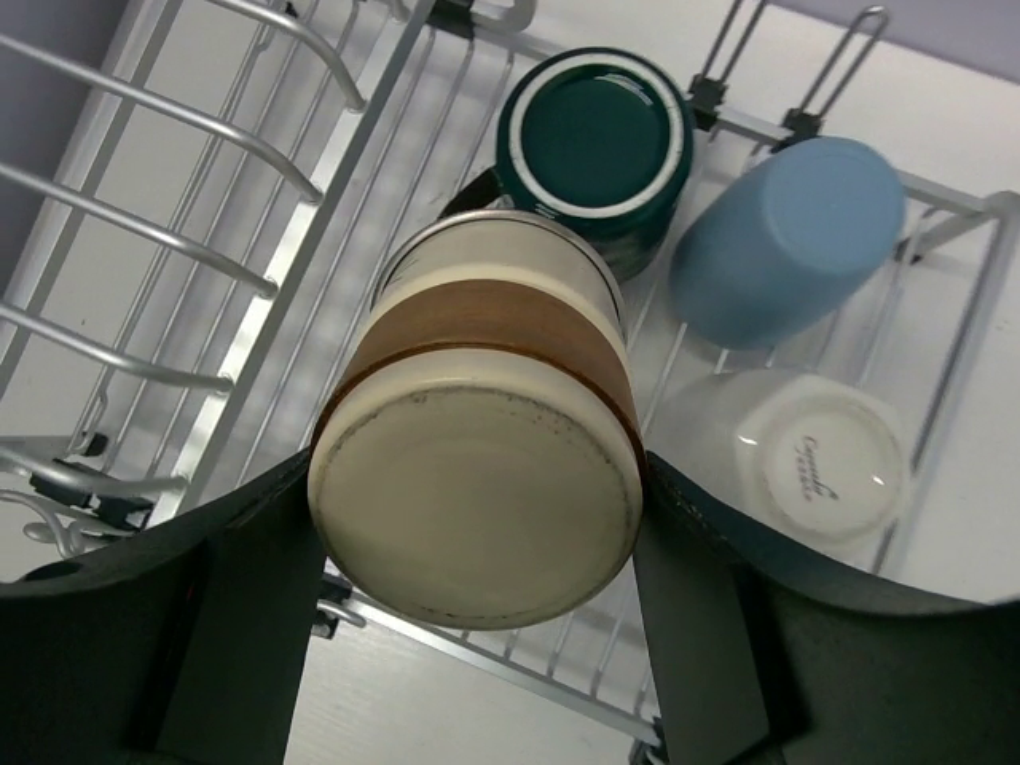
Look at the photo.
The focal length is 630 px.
Operator: On which side should I place a label so it sits over the mug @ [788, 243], right or left?
Robot: right
Operator: Sorting the image centre and the mug by x ascending, which comes first, the centre or the object?
Robot: the centre
